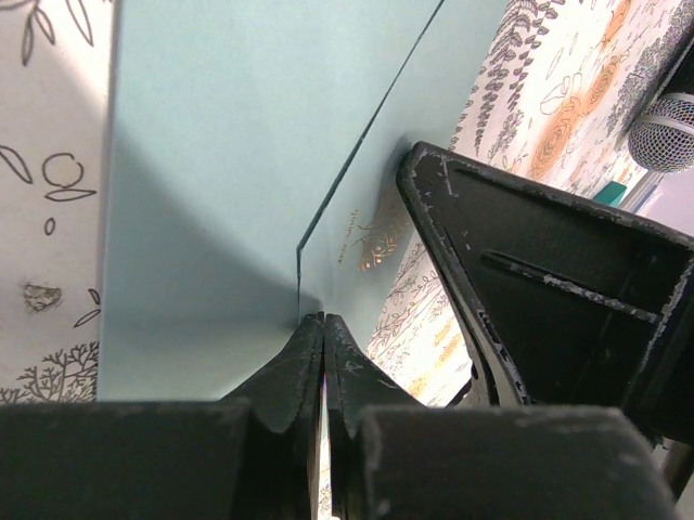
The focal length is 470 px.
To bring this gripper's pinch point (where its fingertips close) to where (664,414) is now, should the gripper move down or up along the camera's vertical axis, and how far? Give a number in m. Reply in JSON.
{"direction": "down", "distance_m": 0.023}

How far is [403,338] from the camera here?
0.229 meters

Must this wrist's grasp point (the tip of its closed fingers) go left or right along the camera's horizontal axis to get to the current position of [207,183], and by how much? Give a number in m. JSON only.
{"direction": "left", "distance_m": 0.020}

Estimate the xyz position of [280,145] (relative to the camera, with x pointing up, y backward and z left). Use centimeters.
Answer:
(2.5, -10.2, 1.5)

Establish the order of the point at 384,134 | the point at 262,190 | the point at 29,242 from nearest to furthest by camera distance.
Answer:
the point at 29,242
the point at 262,190
the point at 384,134

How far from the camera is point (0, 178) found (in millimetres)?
65

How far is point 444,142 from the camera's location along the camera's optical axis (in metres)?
0.154

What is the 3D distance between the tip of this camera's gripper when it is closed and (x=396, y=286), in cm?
4.8

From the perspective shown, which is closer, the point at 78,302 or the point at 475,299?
the point at 78,302

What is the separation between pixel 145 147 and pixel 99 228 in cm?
1.6

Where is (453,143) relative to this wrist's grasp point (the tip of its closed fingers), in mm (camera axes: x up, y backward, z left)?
(60, -12, -44)

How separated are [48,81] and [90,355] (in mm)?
55

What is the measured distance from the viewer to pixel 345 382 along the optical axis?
0.287ft

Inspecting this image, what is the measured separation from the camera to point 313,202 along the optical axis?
0.121m

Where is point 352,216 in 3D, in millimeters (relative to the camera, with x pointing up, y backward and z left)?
(13, -137, -2)

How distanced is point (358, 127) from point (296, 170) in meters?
0.021

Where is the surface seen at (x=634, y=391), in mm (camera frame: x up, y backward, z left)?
(-36, -130, -79)

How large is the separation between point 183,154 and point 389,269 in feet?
0.335

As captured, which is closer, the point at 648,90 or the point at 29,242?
the point at 29,242

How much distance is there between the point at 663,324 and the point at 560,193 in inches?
1.75

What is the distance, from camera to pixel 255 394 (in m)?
0.080

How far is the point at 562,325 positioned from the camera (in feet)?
0.447

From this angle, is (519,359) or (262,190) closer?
(262,190)

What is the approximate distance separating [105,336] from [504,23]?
14.2 cm

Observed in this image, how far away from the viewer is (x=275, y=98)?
9.4 centimetres

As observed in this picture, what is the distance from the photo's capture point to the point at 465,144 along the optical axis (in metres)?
0.168

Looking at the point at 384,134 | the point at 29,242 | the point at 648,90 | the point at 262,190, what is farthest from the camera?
the point at 648,90
